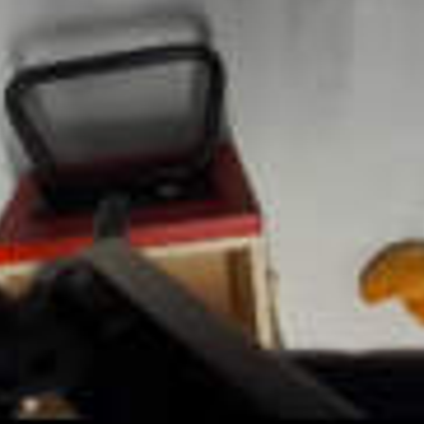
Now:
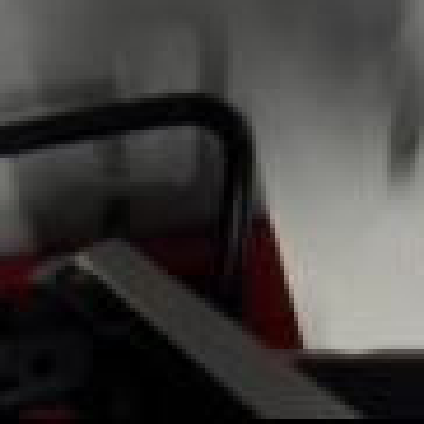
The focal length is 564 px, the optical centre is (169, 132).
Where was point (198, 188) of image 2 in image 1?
[190, 117]
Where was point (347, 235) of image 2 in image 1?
[280, 152]
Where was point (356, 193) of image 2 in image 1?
[285, 123]
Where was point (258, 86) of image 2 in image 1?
[228, 51]
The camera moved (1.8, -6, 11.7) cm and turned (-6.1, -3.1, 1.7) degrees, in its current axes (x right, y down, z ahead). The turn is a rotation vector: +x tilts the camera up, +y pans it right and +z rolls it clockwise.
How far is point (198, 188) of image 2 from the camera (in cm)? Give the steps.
Match in image 1: (190, 117)
Lens distortion: small
With the camera's turn undone = (190, 117) rotated by (6.1, 3.1, -1.7) degrees = (220, 55)
Disparity in y = 55 − 188 = -133 px
Pixels from centre = 55 − 132 = -77 px
Depth = (focal length × move down − pixels from centre × move ahead) / disparity = (564 × (-6) − (-77) × 11.7) / (-133) = (-3384 − (-900.9)) / (-133) = -2483.1 / (-133) = 18.7 cm
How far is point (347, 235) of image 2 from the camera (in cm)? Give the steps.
Match in image 1: (280, 152)
Lens distortion: small
With the camera's turn undone = (280, 152) rotated by (6.1, 3.1, -1.7) degrees = (312, 88)
Disparity in y = 88 − 235 = -147 px
Pixels from centre = 88 − 132 = -44 px
Depth = (focal length × move down − pixels from centre × move ahead) / disparity = (564 × (-6) − (-44) × 11.7) / (-147) = (-3384 − (-514.8)) / (-147) = -2869.2 / (-147) = 19.5 cm
